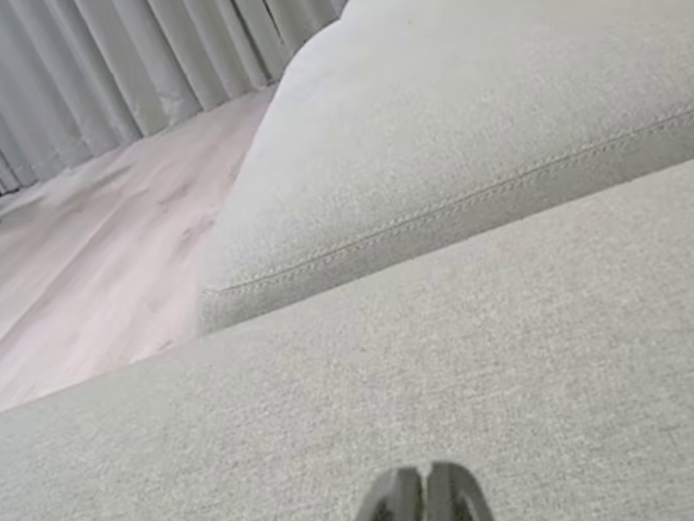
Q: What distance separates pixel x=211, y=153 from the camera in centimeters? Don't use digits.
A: Three hundred one centimetres.
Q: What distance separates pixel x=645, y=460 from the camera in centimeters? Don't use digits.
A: Twenty-one centimetres.
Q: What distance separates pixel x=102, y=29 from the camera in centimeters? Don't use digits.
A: Three hundred eighty-seven centimetres.
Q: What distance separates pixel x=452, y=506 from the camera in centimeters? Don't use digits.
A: Nine centimetres.
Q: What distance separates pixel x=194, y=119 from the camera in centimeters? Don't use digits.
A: Three hundred ninety centimetres.
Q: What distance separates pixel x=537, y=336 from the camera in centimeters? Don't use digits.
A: Twenty-nine centimetres.
